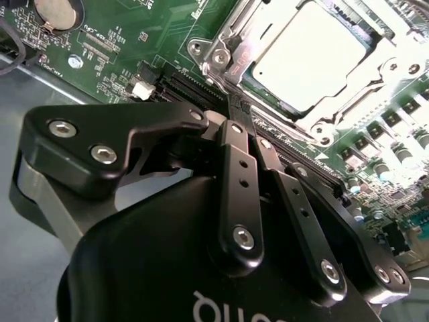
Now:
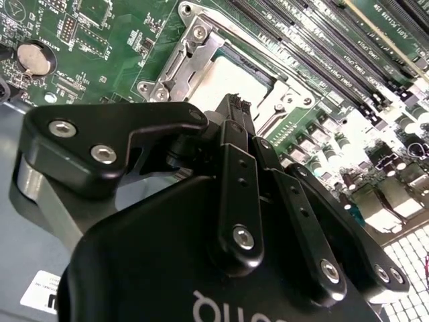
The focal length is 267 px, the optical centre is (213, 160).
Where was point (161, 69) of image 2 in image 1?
[223, 21]
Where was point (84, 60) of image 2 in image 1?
[120, 9]
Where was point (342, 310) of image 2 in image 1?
on the gripper
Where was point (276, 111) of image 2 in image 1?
[370, 82]
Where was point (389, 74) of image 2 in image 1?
out of view
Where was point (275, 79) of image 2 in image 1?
[380, 36]
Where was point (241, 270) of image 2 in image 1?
on the gripper
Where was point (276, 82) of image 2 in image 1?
[380, 41]
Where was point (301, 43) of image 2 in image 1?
out of view
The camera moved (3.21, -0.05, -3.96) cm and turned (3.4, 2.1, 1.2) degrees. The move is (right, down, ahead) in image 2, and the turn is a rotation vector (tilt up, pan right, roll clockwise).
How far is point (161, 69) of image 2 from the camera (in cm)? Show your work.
In image 1: (223, 21)
Lens distortion: small
Without the rotation = (223, 21) rotated by (-3.4, -2.1, -1.2) degrees = (210, 41)
Disparity in x = 210 - 161 = 49 px
Pixels from centre = 210 - 213 = -3 px
Depth = (focal length × move right - pixels from centre × move ahead) / disparity = (267 × 3.21 - (-3) × (-3.96)) / 49 = (857.07 - 11.88) / 49 = 845.19 / 49 = 17.2 cm
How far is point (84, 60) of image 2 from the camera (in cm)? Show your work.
In image 1: (120, 9)
Lens distortion: small
Without the rotation = (120, 9) rotated by (-3.4, -2.1, -1.2) degrees = (109, 29)
Disparity in y = 29 - 60 = -31 px
Pixels from centre = 29 - 160 = -131 px
Depth = (focal length × move down - pixels from centre × move ahead) / disparity = (267 × (-0.05) - (-131) × (-3.96)) / (-31) = (-13.35 - 518.76) / (-31) = -532.11 / (-31) = 17.2 cm
